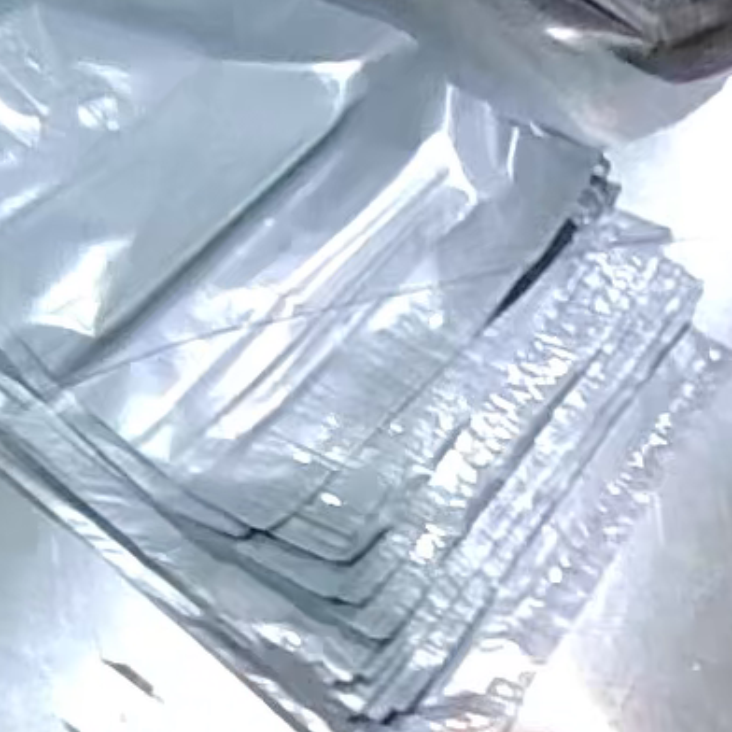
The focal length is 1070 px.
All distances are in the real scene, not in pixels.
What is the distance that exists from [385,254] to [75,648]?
0.938 ft

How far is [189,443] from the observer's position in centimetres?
55.8

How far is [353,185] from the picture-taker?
0.664m

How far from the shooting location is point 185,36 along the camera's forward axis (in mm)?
695

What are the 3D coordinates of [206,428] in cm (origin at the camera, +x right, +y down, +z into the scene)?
(-8.5, 3.3, 56.5)

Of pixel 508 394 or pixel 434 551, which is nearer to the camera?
pixel 434 551

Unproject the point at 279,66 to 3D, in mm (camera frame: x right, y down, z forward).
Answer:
(-56, -194, 681)

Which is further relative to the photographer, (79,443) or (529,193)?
(529,193)

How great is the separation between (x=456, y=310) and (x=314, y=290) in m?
0.082

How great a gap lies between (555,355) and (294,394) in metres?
0.153

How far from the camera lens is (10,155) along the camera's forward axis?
0.639 m

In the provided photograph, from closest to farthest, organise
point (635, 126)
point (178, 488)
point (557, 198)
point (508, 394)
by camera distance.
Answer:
point (178, 488) < point (508, 394) < point (557, 198) < point (635, 126)

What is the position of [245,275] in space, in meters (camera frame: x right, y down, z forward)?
(-0.071, -0.053, 0.625)

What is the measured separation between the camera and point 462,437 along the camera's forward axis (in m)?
0.586

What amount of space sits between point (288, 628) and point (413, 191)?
11.39 inches

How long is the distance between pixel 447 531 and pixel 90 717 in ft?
0.631

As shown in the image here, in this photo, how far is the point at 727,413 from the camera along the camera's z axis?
0.632m

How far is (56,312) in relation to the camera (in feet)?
1.926

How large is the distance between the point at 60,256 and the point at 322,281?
154mm

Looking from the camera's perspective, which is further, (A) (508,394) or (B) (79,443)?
(A) (508,394)

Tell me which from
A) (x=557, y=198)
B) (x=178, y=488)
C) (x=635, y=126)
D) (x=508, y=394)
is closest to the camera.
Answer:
(x=178, y=488)

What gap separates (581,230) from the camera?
0.668 meters

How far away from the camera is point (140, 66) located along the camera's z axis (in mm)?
671
